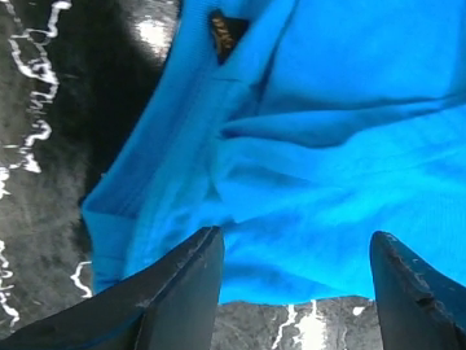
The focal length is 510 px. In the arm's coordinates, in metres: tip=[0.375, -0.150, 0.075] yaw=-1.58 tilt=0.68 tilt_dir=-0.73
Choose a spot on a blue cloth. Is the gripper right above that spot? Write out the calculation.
Blue cloth: at (417, 4)
Going straight down, the gripper lands at: (247, 197)
Offset right in the picture ~ 0.081 m
Offset up in the picture ~ 0.064 m
Picture right, in the arm's axes = (cos(yaw), sin(yaw)) = (cos(-1.58), sin(-1.58)) = (-0.009, -1.000)
Picture up, in the arm's axes = (-sin(yaw), cos(yaw)) = (1.000, -0.009)
Move = offset right * picture right + offset up * picture up = 0.081 * (-0.009, -1.000) + 0.064 * (1.000, -0.009) = (0.063, -0.082) m
Target = tip + move = (0.375, -0.150) + (0.063, -0.082) = (0.438, -0.232) m
Distance to move = sqrt(0.063**2 + (-0.082)**2) = 0.103 m
Lined up (within 0.02 m)? 0.103 >= 0.02, so no
